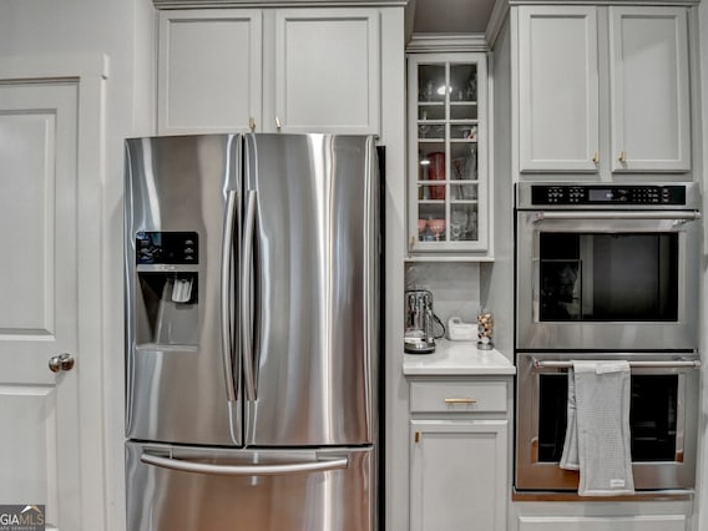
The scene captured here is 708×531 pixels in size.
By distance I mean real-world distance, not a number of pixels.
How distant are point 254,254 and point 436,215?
1.07 metres

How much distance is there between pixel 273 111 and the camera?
1.68 metres

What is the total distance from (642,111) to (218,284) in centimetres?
183

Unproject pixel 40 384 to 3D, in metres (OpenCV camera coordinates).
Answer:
(-1.27, 0.48, 1.62)

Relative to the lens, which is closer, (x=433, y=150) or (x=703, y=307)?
(x=703, y=307)

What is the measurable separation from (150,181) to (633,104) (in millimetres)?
1943

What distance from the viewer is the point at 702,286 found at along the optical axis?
1.55m

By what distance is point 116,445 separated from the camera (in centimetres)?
160

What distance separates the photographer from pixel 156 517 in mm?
1446

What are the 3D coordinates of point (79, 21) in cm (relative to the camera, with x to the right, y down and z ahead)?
(-112, -100, 163)

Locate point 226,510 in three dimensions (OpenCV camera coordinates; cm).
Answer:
(-46, 88, 141)

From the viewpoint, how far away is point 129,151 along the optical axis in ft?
4.75

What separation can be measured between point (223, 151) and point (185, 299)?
21.7 inches

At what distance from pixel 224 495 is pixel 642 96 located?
7.42 ft

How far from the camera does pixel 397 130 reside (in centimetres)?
164

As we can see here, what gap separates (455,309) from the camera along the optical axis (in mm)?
2175

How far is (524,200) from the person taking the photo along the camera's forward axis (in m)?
1.57

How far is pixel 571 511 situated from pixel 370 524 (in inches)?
33.4

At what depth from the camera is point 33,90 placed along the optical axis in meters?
1.63

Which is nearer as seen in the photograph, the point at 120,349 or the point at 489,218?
the point at 120,349

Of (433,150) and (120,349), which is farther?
(433,150)
